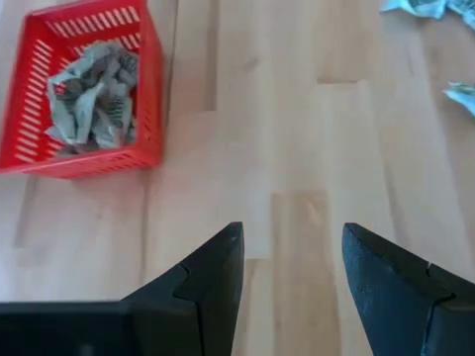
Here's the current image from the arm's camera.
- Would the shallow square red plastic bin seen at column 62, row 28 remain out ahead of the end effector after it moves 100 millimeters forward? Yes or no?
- Yes.
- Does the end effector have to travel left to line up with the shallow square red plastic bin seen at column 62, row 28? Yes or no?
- Yes.
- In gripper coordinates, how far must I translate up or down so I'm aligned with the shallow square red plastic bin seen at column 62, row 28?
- 87 millimeters up.
